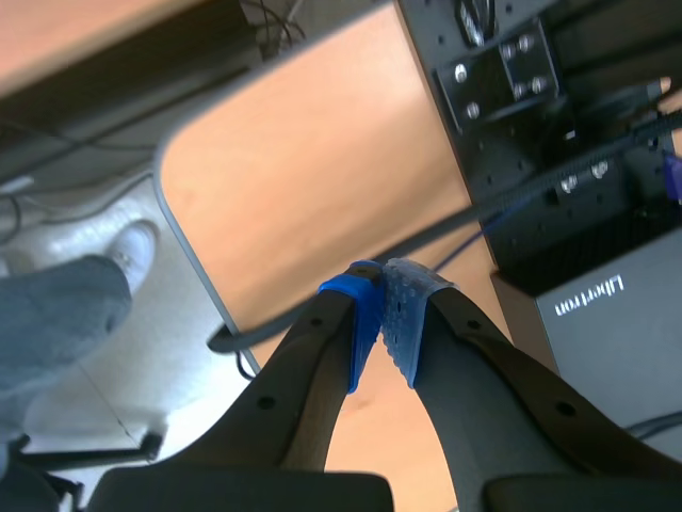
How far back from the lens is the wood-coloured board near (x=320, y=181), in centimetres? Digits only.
35.6
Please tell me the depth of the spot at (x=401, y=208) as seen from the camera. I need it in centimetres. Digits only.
37.2
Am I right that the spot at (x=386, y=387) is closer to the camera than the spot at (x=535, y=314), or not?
no
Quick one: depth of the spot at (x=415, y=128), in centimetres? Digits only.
35.7
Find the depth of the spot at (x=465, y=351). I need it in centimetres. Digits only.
8.5
